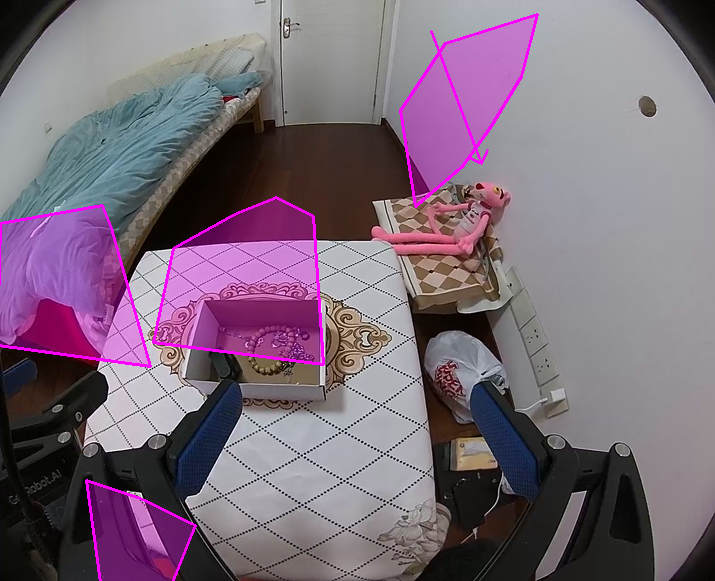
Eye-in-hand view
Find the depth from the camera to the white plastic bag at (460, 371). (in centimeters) Around 67.3 cm.
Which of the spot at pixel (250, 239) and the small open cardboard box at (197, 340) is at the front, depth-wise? The small open cardboard box at (197, 340).
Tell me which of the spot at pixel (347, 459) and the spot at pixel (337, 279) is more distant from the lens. The spot at pixel (337, 279).
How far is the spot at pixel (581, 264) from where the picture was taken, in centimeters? Around 46.1 cm.
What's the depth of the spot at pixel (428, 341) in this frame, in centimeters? Around 90.7 cm.
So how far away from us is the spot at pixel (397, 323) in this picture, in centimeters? Around 43.7 cm.
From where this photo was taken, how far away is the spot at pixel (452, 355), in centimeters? Around 75.5 cm.
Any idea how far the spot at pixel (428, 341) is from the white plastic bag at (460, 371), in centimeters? Around 24.2 cm.
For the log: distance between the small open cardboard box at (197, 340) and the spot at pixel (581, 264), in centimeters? Around 74.8 cm.
